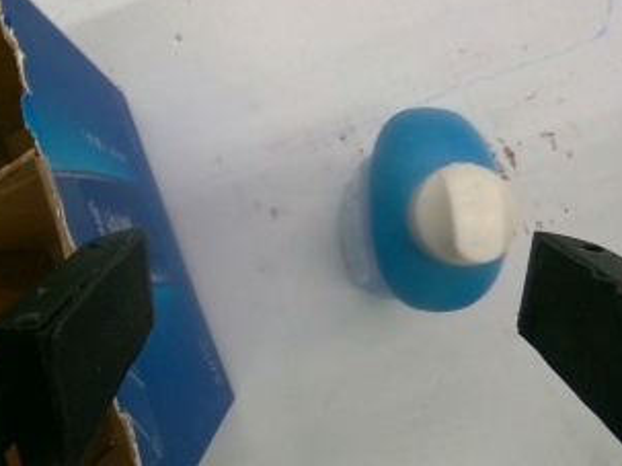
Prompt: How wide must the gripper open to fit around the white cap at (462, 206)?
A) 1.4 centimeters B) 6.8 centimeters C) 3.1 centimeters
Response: C

